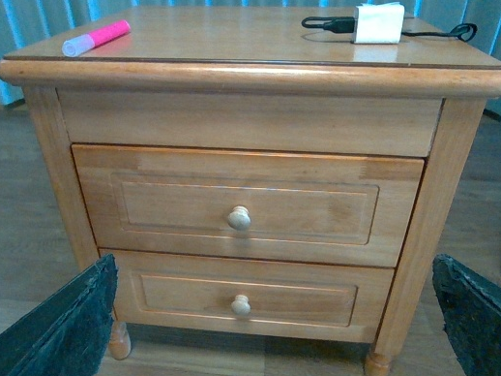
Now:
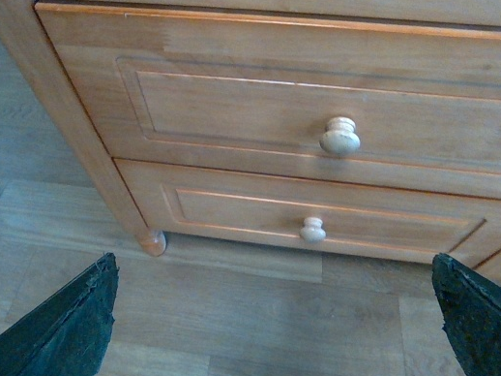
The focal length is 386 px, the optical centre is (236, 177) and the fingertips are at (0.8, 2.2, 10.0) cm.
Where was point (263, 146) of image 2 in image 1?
[197, 231]
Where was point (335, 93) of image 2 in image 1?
[232, 191]
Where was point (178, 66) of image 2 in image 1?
[145, 178]
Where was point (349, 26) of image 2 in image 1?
[230, 153]
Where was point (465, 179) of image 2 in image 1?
[327, 249]
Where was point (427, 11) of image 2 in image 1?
[266, 144]
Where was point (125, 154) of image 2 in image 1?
[107, 244]
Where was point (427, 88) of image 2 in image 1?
[280, 185]
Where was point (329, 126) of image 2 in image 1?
[232, 211]
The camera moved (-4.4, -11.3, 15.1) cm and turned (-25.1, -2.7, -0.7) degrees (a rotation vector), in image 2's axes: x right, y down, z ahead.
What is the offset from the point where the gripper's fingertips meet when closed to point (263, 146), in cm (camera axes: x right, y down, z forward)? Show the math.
In image 1: (197, 231)
Lens distortion: small
With the camera's turn undone = (197, 231) rotated by (25.1, 2.7, 0.7) degrees = (215, 58)
Shift in y = 58 - 146 = -88 px
Pixels from centre = 58 - 177 = -119 px
Depth = (focal length * move down - pixels from centre * move ahead) / shift = (386 * (-11.3) - (-119) * 15.1) / (-88) = (-4361.8 - (-1796.9)) / (-88) = -2564.9 / (-88) = 29.1 cm
Right of the camera = (x - centre x) * depth / focal length = (263 - 236) * 29.1 / 386 = 2.0 cm
Down from the camera = (y - centre y) * depth / focal length = (146 - 177) * 29.1 / 386 = -2.3 cm
Offset = (right, down, depth) - fingertips = (2.0, -2.3, 29.1) - (0.8, 2.2, 10.0) = (1.2, -4.5, 19.1) cm
Would the fingertips close on that exact spot? no
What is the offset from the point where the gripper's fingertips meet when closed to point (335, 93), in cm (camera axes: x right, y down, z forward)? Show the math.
In image 1: (232, 191)
Lens distortion: small
With the camera's turn undone = (232, 191) rotated by (25.1, 2.7, 0.7) degrees = (252, 13)
Shift in x = 252 - 335 = -83 px
Pixels from centre = 252 - 236 = 16 px
Depth = (focal length * move right - pixels from centre * move ahead) / shift = (386 * (-4.4) - 16 * 15.1) / (-83) = (-1698.4 - 241.6) / (-83) = -1940 / (-83) = 23.4 cm
Right of the camera = (x - centre x) * depth / focal length = (335 - 236) * 23.4 / 386 = 6.0 cm
Down from the camera = (y - centre y) * depth / focal length = (93 - 177) * 23.4 / 386 = -5.1 cm
Offset = (right, down, depth) - fingertips = (6.0, -5.1, 23.4) - (0.8, 2.2, 10.0) = (5.2, -7.3, 13.4) cm
Would the fingertips close on that exact spot? no
